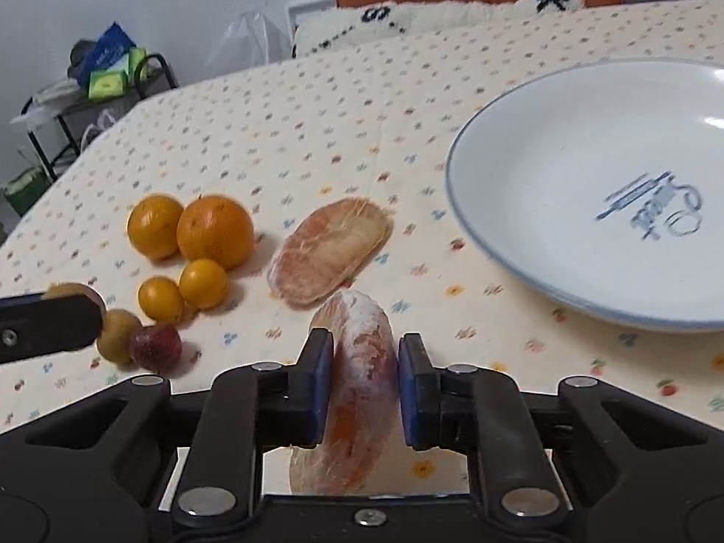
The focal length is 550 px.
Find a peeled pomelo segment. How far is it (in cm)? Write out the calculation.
Location: (339, 234)
Edges: (301, 223), (351, 273)
Apparent size = sqrt((351 - 301)^2 + (273 - 223)^2) = 71 px
Real size: about 3.5 cm
Depth = focal length * real size / apparent size = 550 * 3.5 / 71 = 27.1 cm
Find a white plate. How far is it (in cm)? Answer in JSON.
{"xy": [655, 194], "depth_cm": 24.9}
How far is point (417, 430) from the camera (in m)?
0.095
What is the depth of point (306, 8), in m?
1.743
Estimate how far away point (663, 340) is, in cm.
18.9
